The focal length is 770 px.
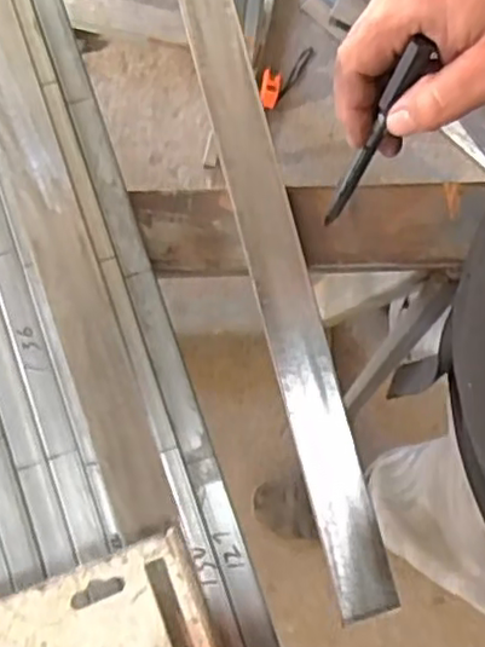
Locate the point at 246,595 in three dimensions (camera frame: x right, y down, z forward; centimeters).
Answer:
(0.2, 16.7, 49.4)

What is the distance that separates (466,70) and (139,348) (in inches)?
10.30

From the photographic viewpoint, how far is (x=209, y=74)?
52.7 cm

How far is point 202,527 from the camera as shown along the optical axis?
497mm

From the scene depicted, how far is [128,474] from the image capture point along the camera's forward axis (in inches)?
19.33

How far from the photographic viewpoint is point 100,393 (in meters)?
0.488

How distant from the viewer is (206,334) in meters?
1.299

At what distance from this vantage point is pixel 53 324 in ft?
1.622

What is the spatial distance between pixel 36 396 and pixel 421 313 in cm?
31.9

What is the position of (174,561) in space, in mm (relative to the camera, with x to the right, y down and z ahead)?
(-39, 135, 458)

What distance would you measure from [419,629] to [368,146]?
115.9cm

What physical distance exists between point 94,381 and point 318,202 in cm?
19.6

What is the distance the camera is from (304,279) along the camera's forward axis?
1.732 feet

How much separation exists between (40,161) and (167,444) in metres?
0.200

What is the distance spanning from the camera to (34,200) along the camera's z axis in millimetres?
494

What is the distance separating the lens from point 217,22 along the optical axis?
527mm

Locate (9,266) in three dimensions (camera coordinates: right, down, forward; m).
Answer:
(-0.153, -0.038, 0.503)
